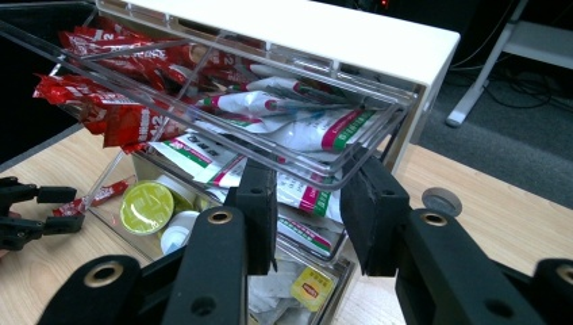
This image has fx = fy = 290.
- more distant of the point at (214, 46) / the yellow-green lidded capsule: yellow-green lidded capsule
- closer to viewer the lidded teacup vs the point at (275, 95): not in the image
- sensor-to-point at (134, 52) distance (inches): 8.1
